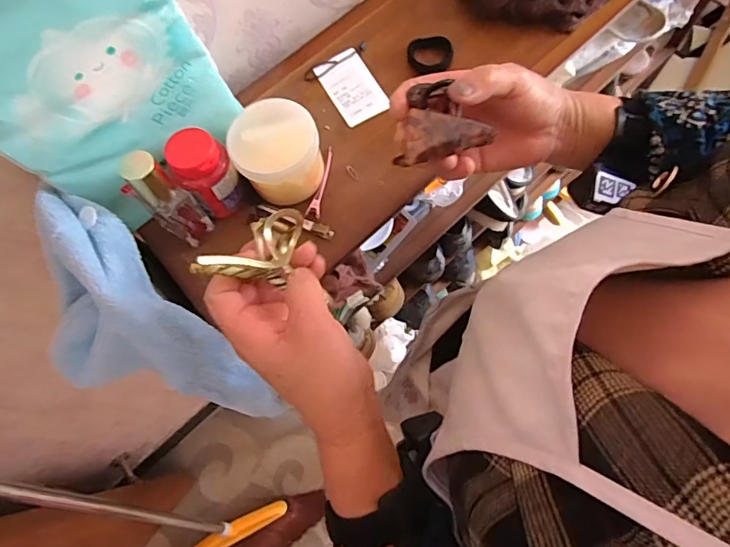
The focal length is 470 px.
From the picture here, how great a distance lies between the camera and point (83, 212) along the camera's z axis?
1.287 feet

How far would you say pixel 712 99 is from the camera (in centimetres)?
35.0

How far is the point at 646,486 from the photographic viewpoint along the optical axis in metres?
0.165

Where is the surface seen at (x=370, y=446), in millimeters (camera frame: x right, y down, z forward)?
(4, 106, 305)

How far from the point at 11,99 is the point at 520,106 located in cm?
35.2

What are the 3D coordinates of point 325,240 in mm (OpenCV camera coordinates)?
(-38, -34, 454)

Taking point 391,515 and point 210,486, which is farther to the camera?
point 210,486

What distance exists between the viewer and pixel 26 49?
29.3 cm

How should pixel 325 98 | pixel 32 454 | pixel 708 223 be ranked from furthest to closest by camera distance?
pixel 32 454, pixel 325 98, pixel 708 223

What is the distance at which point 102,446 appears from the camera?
106.3cm

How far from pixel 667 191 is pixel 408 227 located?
0.339 m

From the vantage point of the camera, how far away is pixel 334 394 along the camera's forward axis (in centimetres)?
29.9

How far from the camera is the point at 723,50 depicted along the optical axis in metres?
0.843

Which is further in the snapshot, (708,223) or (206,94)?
(206,94)

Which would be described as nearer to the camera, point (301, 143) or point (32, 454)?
point (301, 143)

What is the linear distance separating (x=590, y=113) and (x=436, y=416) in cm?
26.5

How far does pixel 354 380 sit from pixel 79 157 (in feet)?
0.932

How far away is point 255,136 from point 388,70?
0.611 feet

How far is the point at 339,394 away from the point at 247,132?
260mm

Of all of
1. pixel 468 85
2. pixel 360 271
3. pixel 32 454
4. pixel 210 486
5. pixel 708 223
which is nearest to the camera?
pixel 708 223

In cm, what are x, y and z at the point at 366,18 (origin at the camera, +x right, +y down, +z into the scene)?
(0.2, -29.6, 52.1)

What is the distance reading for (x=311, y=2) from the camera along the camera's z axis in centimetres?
53.4

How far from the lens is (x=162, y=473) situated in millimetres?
1265
